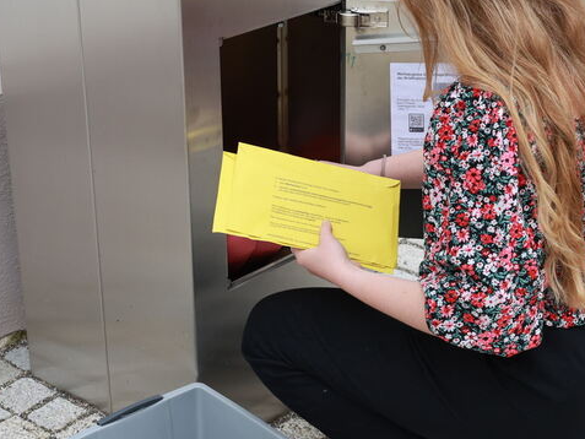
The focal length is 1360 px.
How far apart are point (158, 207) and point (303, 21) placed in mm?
677

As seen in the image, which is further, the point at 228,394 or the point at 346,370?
the point at 228,394

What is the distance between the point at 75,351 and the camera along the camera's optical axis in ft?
12.1

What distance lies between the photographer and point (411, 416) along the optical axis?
288 centimetres

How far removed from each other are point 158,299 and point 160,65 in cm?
62

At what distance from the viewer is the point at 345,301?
9.79 ft

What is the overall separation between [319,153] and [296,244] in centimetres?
86

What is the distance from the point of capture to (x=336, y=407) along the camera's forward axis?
299 centimetres

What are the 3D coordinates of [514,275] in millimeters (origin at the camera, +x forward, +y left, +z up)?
(2508, -412, -104)

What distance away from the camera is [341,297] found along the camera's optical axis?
2.99 m

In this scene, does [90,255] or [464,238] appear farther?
[90,255]

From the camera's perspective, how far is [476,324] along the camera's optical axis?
2.53 meters

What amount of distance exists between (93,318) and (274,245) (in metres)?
0.51

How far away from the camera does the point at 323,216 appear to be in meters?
2.91

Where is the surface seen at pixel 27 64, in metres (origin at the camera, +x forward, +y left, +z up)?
(3.44, 0.67, 0.39)

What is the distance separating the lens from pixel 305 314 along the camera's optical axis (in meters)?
2.99

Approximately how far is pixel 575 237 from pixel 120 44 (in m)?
1.18

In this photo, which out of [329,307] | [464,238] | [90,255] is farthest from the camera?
[90,255]

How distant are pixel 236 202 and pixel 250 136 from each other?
0.83m

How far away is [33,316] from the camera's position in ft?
12.5

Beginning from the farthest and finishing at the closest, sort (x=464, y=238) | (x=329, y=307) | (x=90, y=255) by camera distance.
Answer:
(x=90, y=255), (x=329, y=307), (x=464, y=238)

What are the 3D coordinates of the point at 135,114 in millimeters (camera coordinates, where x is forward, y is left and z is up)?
(3186, 366, 245)
